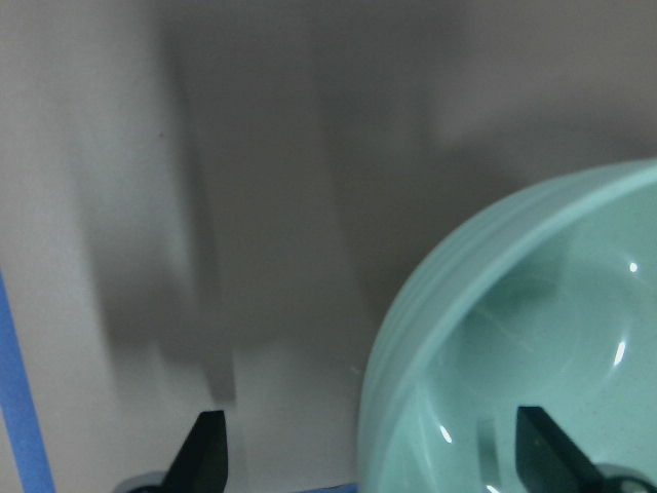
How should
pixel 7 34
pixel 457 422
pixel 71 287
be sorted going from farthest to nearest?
pixel 457 422, pixel 71 287, pixel 7 34

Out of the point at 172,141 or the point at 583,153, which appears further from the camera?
the point at 583,153

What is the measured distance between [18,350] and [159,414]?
0.160 feet

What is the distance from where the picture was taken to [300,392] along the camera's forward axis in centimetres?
17.0

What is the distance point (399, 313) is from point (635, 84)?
0.111 meters

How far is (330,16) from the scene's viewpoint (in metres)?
0.138

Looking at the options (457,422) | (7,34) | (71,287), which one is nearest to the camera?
(7,34)

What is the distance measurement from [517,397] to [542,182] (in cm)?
7.7

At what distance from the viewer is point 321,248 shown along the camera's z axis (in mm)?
157

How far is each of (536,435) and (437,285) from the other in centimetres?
5.2

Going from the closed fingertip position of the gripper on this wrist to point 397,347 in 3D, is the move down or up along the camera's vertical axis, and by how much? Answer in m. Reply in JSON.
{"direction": "up", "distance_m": 0.025}

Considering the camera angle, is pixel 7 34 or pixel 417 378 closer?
pixel 7 34

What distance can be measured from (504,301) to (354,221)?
59 millimetres

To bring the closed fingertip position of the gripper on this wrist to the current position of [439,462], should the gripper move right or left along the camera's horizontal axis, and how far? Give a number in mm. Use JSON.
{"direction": "right", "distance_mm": 25}

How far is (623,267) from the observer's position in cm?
16.2

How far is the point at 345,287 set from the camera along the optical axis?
162mm

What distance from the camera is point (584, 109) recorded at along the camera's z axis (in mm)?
160

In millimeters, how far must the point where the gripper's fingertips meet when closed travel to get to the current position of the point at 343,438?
23

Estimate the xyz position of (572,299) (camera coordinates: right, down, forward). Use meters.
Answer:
(0.084, 0.018, 0.166)

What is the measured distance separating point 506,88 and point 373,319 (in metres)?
0.088

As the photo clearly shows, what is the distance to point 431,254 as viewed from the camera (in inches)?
6.44

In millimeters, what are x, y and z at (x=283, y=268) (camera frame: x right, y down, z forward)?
(-16, 7, 157)

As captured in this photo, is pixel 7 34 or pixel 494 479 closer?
pixel 7 34

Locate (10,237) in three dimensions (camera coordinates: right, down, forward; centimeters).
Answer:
(-9.4, -0.3, 14.0)

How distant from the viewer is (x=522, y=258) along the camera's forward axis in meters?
0.157

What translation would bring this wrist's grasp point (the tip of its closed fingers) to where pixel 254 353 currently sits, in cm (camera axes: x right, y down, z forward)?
(-3.9, -2.1, 0.3)

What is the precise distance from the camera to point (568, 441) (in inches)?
4.80
